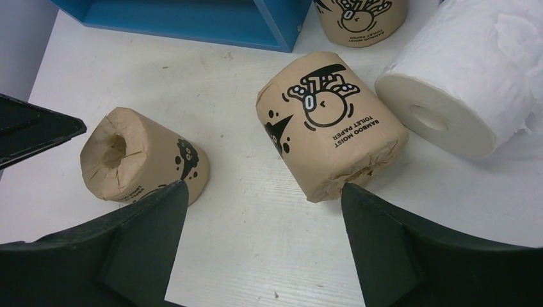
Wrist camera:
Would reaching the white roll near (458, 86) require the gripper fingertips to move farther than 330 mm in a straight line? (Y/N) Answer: N
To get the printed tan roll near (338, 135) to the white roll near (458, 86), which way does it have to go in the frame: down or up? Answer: Up
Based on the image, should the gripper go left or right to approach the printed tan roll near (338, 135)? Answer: Right
